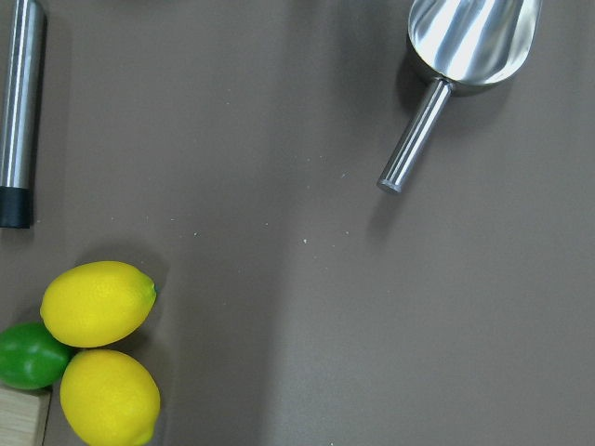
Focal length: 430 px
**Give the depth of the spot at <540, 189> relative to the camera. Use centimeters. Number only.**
36.1

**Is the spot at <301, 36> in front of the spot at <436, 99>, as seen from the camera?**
no

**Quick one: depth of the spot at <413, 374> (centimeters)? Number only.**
36.5

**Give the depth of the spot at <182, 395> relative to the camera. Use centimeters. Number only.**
37.8

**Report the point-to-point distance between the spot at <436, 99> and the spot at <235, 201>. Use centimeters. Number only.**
18.4

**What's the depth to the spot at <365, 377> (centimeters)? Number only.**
36.8

